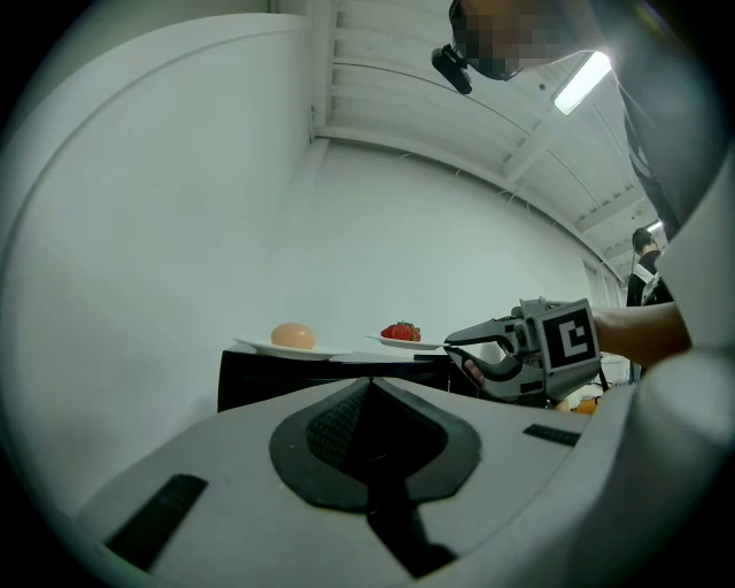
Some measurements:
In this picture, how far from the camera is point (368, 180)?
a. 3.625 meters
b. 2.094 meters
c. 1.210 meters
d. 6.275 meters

c

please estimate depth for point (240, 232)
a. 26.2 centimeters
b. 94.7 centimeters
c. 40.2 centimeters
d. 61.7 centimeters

d

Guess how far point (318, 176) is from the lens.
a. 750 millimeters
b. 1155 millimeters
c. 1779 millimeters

b

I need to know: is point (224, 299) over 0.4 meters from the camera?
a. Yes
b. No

a

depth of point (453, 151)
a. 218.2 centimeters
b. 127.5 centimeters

b

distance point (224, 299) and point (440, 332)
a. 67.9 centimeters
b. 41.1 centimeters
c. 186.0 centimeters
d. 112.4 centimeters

d

